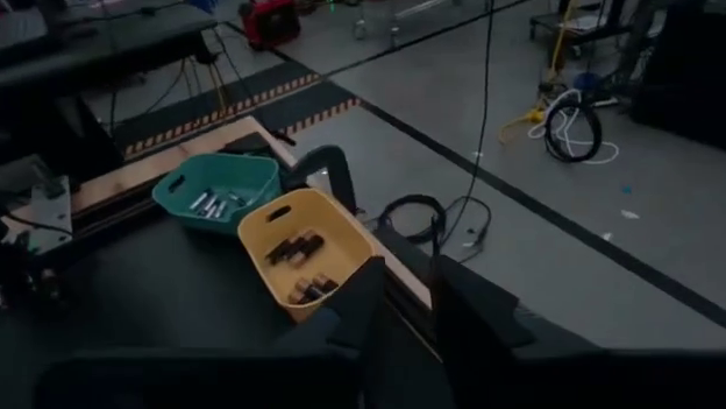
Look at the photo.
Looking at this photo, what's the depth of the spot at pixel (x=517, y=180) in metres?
Approximately 1.77 metres

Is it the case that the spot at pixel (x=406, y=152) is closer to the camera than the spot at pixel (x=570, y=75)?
Yes

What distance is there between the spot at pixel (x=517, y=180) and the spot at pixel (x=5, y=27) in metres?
Approximately 1.78 metres

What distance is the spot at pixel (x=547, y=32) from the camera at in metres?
Approximately 2.99 metres

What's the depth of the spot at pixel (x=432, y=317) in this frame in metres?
Approximately 0.36 metres

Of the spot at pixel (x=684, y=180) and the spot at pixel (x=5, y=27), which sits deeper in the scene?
The spot at pixel (x=684, y=180)

